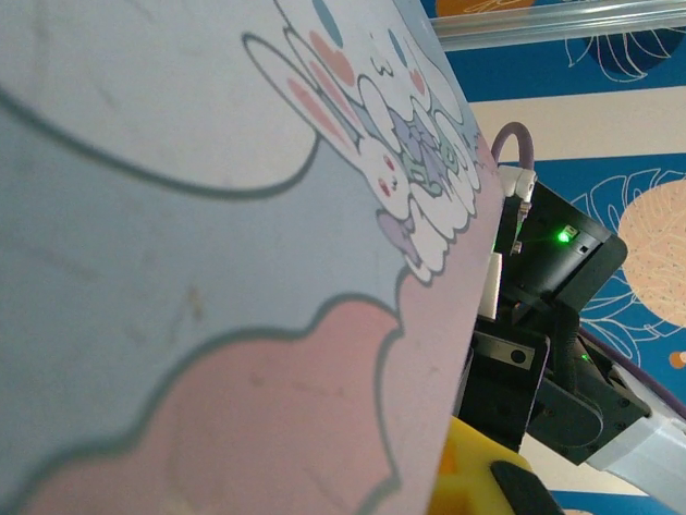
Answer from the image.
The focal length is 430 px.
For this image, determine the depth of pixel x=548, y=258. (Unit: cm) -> 23.4
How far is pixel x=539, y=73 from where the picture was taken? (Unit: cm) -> 73.4
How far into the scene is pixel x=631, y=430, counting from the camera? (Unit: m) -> 0.251
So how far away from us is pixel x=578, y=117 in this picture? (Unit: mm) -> 719
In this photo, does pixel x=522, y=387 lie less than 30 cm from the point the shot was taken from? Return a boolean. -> True
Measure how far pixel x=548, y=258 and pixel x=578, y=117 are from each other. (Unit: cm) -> 61.3
